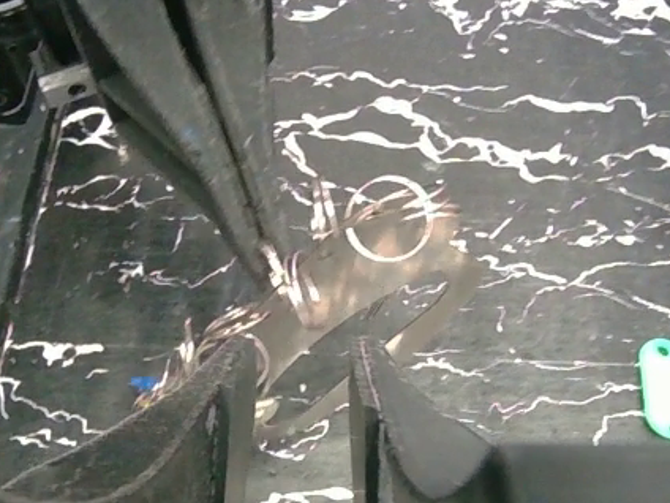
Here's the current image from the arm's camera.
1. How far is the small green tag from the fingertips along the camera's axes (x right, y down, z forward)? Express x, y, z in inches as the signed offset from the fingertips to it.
(6.4, 1.1, 6.7)
